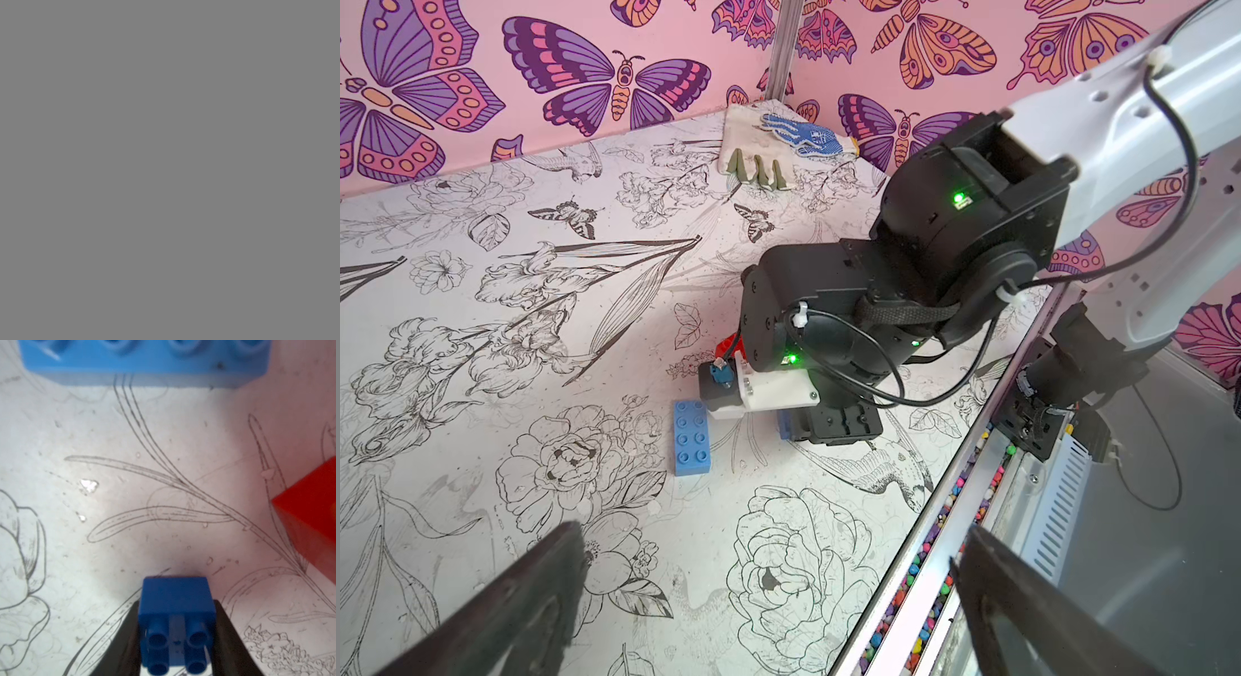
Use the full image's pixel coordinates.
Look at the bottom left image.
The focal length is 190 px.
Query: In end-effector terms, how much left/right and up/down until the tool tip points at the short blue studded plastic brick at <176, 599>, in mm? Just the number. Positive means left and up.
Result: [+0, +16]
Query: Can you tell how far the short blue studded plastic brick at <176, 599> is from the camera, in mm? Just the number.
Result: 83
